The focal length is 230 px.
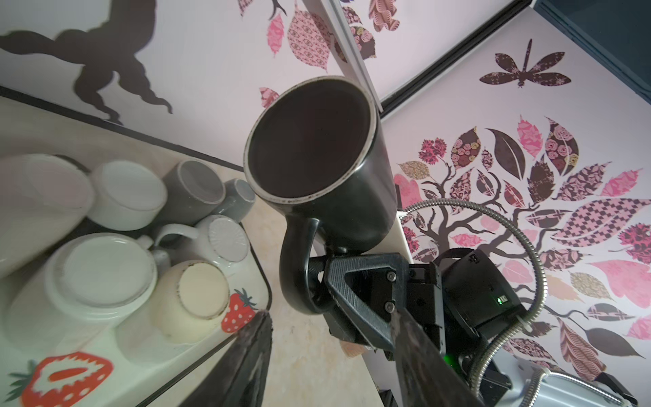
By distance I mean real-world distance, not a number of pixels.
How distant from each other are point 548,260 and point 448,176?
12.53 inches

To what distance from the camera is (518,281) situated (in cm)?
61.1

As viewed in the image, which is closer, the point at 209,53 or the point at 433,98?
the point at 209,53

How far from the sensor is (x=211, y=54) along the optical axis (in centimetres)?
42.5

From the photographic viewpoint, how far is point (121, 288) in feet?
0.711

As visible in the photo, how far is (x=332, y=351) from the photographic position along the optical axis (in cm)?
57.1

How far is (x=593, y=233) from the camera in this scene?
0.565 m

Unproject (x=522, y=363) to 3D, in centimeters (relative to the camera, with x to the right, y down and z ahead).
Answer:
(22.9, 18.8, 27.0)

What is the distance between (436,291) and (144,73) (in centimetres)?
53.2

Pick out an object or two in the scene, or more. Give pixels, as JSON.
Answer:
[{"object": "white strawberry tray", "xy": [211, 352]}]

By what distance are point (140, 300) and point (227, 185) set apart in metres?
0.223

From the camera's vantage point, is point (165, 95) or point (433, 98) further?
point (433, 98)

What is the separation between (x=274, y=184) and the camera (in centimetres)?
11.7

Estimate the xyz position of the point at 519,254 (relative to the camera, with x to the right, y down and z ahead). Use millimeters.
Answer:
(515, 154, 619)

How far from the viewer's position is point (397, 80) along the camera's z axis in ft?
2.462

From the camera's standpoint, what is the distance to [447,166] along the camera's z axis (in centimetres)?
72.2

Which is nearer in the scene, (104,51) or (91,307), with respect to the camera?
(91,307)

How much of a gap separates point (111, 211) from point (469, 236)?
0.779m
